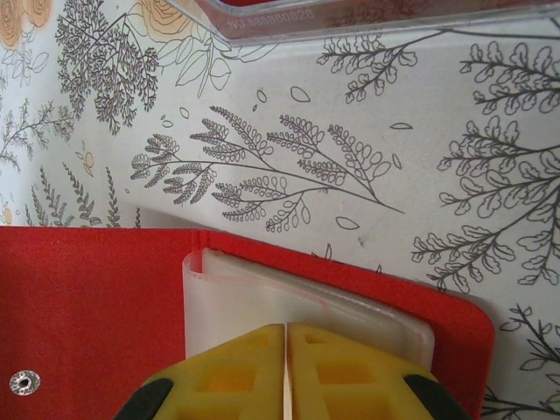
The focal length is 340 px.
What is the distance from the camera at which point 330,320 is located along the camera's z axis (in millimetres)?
86

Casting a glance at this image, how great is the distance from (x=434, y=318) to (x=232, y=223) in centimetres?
6.6

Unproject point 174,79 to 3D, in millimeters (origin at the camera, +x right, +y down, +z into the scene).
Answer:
(-38, -47, 121)

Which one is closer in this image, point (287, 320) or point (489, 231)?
point (489, 231)

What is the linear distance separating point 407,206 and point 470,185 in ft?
0.05

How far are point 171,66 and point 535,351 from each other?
13.2 cm

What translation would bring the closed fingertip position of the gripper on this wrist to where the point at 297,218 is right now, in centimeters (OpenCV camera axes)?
(0.3, -3.3, 0.5)

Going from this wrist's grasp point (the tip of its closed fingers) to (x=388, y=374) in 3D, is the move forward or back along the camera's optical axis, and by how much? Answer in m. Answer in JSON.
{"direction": "back", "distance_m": 0.029}

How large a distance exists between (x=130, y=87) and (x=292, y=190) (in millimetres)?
86

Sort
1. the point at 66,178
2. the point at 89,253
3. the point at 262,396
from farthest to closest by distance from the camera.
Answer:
the point at 66,178
the point at 89,253
the point at 262,396

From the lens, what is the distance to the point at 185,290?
117 mm

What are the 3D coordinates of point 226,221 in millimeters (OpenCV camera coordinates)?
(-19, 4, 115)

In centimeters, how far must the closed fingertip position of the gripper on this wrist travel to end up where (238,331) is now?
1.9

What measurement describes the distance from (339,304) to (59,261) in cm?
8.7

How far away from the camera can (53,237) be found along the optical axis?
0.10m

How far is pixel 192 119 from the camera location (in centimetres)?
11.8

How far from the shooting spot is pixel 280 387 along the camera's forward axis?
0.202 feet

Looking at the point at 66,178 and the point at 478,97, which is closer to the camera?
the point at 478,97

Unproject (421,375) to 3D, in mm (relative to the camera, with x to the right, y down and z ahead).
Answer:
(26, 31, 63)

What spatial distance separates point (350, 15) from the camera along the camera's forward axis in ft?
0.25

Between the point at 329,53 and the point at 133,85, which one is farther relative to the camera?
the point at 133,85

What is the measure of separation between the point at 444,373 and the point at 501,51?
6.9 centimetres

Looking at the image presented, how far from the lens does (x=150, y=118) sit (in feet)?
0.43

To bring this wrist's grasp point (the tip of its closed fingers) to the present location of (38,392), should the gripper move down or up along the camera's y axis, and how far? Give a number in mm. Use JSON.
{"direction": "down", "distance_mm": 26}

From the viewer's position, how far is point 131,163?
0.14 m

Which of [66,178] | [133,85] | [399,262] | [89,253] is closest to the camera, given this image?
[399,262]

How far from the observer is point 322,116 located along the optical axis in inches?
3.54
